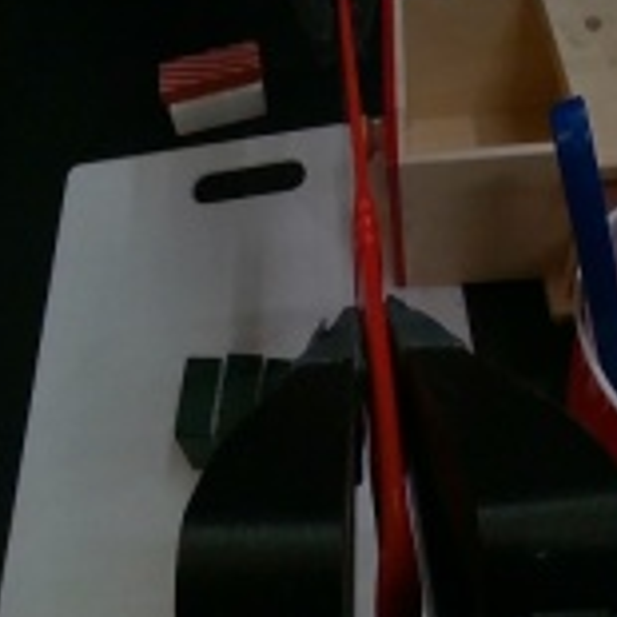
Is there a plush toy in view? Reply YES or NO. NO.
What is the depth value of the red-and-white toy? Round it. Around 46 cm.
